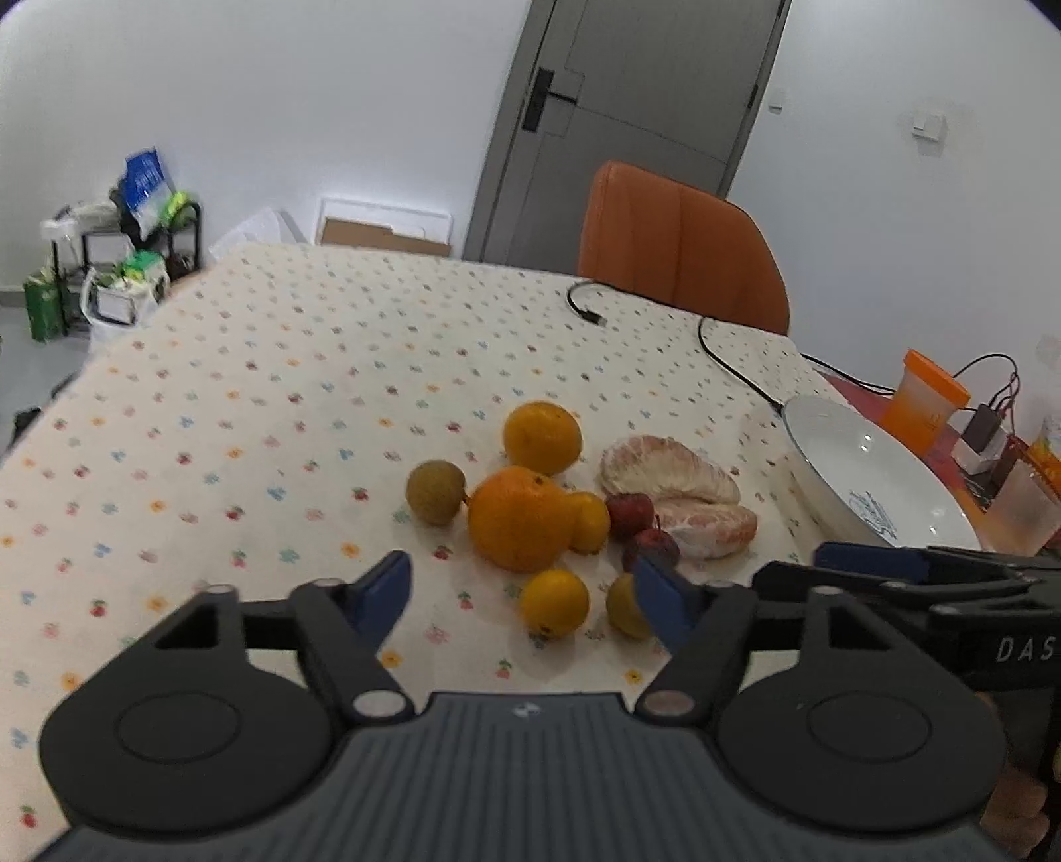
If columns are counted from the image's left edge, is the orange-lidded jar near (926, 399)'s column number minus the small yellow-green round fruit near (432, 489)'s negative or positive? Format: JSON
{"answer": "positive"}
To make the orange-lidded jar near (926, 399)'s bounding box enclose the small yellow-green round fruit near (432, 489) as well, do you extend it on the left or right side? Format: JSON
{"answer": "left"}
